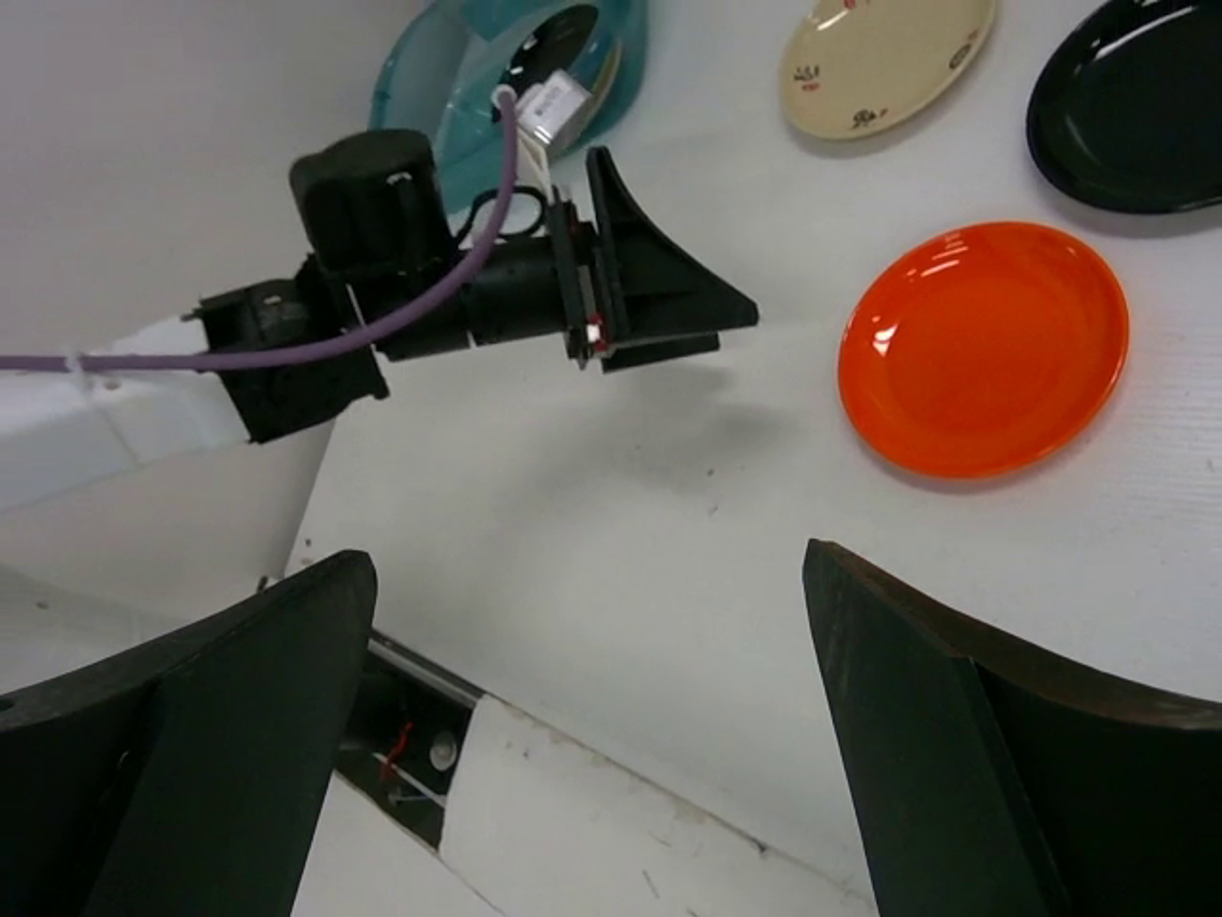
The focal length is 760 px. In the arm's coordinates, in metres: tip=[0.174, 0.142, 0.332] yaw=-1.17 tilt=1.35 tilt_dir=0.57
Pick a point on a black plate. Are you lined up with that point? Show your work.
Black plate: pixel (1127, 100)
Going straight down, the gripper lands at: (1001, 699)
Error right in the picture: about 0.131 m
Error up in the picture: about 0.299 m
Picture right, in the arm's axes = (cos(yaw), sin(yaw)) = (cos(-1.17), sin(-1.17)) = (0.390, -0.921)
Picture up, in the arm's axes = (-sin(yaw), cos(yaw)) = (0.921, 0.390)
Move = error right * picture right + error up * picture up = 0.131 * (0.390, -0.921) + 0.299 * (0.921, 0.390) = (0.326, -0.004) m
Target = tip + move = (0.174, 0.142) + (0.326, -0.004) = (0.500, 0.138) m
Length of the move = sqrt(0.326^2 + (-0.004)^2) = 0.326 m
Lined up (within 0.02 m)? 0.326 >= 0.02, so no
